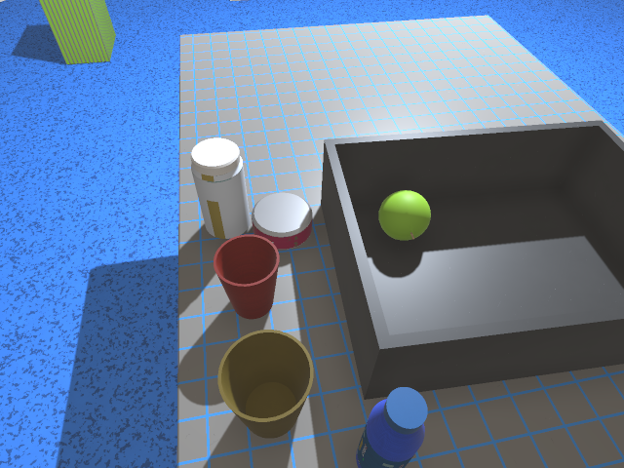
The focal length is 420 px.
The Euclidean distance from the jar at 220,187 to the cup at 266,381 measures 23 cm.
Measured from the camera, the farther of the cup at 266,381 and the spot at 517,272 is the spot at 517,272.
The camera sees the can at 283,219 at a depth of 58 cm.
From the lens, the spot at 162,270 is about 131 cm away.
